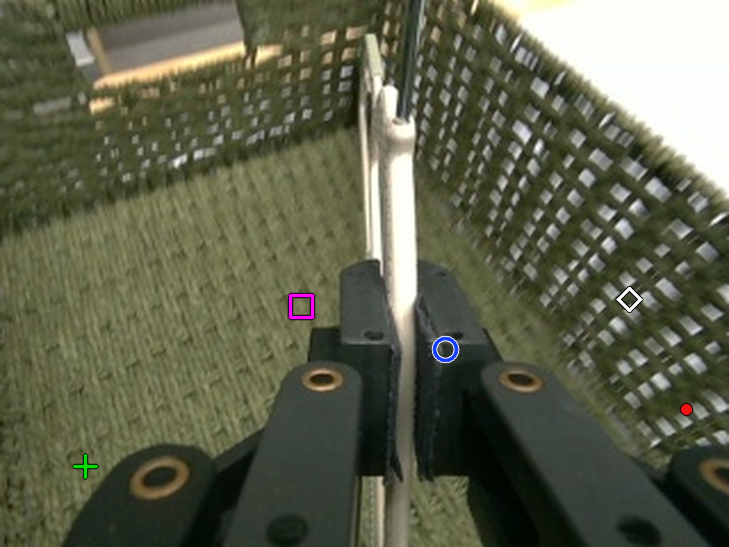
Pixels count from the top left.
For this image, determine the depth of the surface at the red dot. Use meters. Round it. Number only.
0.20
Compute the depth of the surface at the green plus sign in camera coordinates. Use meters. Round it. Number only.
0.20
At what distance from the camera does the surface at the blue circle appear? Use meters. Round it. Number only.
0.08
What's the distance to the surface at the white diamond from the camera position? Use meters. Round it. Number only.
0.21
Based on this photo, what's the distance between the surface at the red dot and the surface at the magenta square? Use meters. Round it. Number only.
0.17
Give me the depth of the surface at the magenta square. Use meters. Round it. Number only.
0.26
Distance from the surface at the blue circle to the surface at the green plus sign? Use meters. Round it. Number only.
0.19
